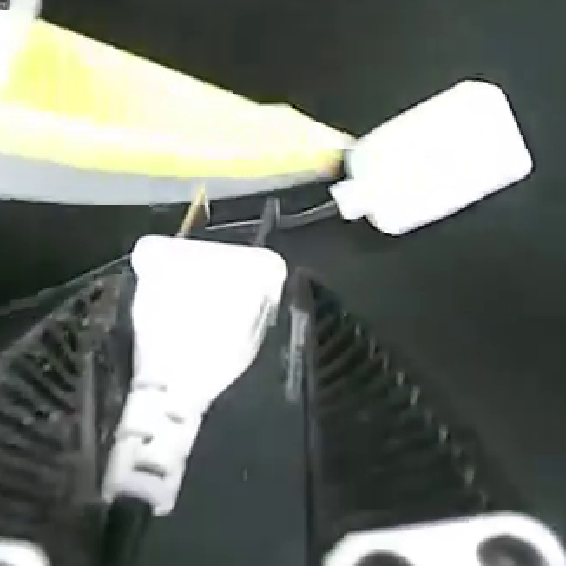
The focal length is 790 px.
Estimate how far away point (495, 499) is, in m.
0.085
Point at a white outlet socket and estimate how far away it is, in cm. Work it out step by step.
Location: (434, 157)
Endpoints: (337, 207), (514, 119)
Apparent size = sqrt((514 - 337)^2 + (207 - 119)^2) = 198 px
Actual size: about 5.8 cm
Depth = focal length * actual size / apparent size = 790 * 5.8 / 198 = 23.1 cm
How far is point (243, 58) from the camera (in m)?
0.245
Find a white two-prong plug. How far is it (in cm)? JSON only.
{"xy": [195, 318], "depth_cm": 12.7}
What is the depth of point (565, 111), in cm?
25.3
